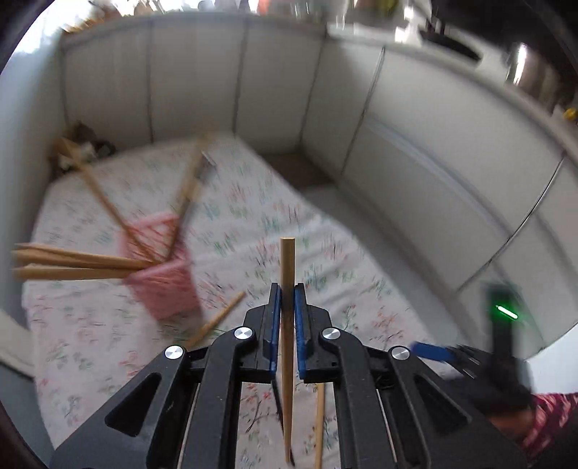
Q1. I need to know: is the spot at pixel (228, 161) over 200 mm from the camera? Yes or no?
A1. yes

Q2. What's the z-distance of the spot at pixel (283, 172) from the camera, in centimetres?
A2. It's about 107.4 cm away.

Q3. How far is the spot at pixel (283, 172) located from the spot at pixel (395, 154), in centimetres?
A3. Best guess: 55.2 cm.

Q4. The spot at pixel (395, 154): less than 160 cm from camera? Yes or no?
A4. yes

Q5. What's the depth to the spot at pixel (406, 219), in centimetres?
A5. It's 77.2 cm away.

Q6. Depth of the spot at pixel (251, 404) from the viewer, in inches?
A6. Somewhere near 7.1 in.

